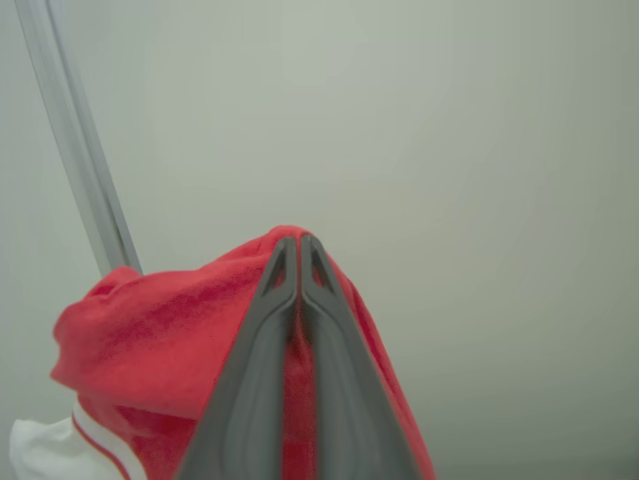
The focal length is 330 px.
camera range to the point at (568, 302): 571 mm
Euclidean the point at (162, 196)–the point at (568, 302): 763 mm
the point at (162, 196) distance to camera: 641 mm
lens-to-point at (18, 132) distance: 509 mm
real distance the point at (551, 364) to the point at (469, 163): 380 mm
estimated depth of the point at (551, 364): 602 mm
